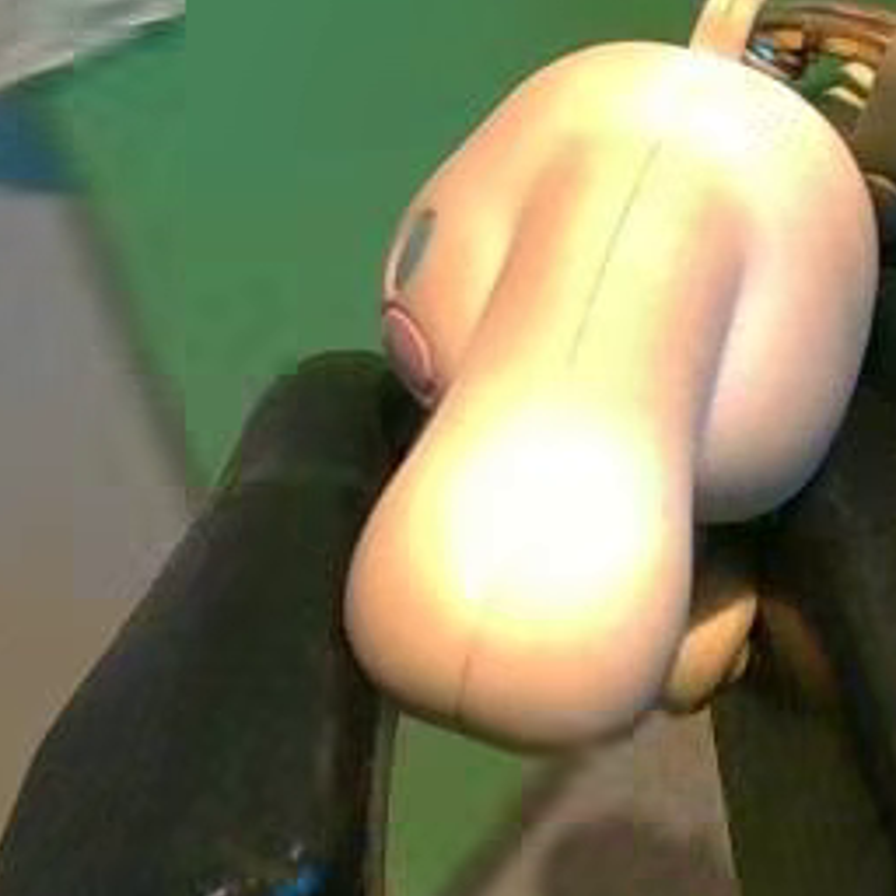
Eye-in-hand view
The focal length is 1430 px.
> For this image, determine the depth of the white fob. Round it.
approx. 7 centimetres
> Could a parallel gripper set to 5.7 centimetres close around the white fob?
yep
